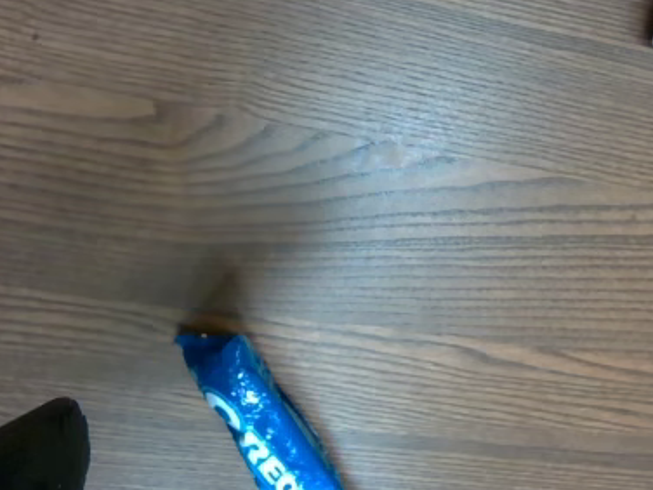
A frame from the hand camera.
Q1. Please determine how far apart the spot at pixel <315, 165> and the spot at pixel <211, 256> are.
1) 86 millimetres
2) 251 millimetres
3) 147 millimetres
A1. 1

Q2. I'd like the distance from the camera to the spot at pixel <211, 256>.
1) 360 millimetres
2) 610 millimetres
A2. 1

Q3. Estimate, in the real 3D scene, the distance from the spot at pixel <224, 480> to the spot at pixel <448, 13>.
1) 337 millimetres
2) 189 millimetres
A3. 1

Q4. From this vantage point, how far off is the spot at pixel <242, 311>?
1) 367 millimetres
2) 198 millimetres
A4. 1

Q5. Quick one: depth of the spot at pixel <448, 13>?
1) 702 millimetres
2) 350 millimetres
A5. 2

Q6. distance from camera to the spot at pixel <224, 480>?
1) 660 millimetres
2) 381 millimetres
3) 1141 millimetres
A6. 2

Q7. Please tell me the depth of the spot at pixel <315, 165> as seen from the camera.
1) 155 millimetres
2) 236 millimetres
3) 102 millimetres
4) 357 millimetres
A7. 4

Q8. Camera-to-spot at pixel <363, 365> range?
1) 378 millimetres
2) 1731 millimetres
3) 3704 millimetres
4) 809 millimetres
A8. 1

